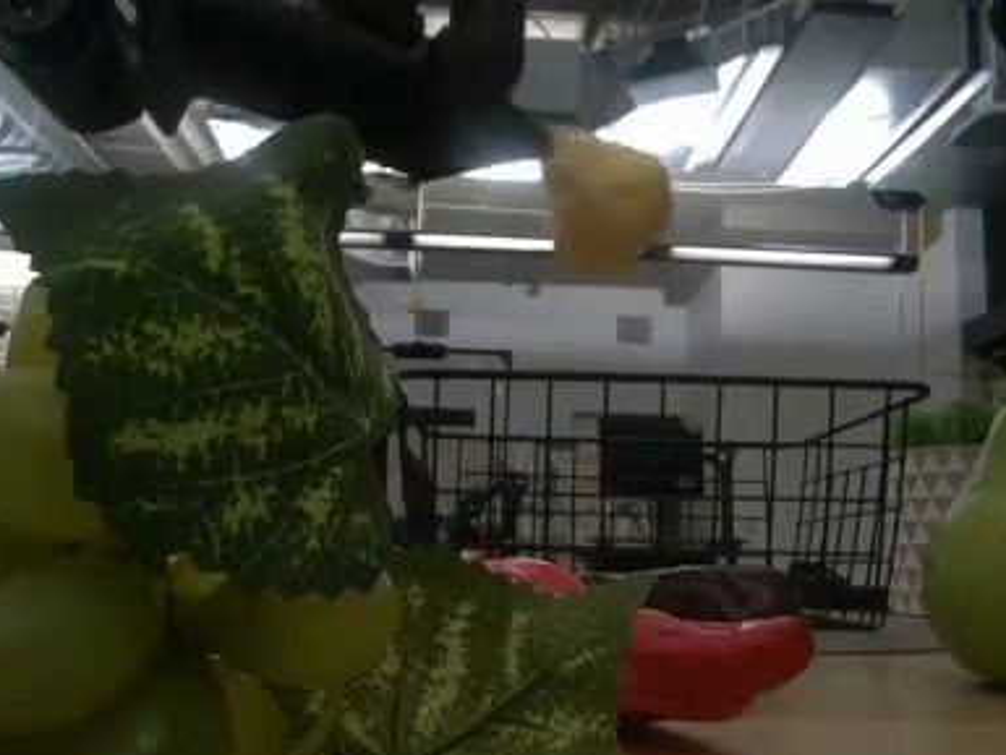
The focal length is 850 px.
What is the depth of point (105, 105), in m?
0.396
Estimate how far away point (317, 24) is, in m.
0.388
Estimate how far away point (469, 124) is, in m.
0.432
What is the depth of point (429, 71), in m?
0.415
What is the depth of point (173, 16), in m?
0.359
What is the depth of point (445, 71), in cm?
39.2
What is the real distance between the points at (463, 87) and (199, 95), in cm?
12.0
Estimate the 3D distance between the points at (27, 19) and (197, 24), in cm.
6.7
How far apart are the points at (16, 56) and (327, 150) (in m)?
0.174
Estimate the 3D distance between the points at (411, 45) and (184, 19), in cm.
11.1
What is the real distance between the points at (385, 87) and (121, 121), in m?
0.128
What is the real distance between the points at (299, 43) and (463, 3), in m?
0.076
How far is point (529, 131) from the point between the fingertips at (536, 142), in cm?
1.8
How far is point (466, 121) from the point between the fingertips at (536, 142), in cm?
7.5
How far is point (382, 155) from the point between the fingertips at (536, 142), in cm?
9.9
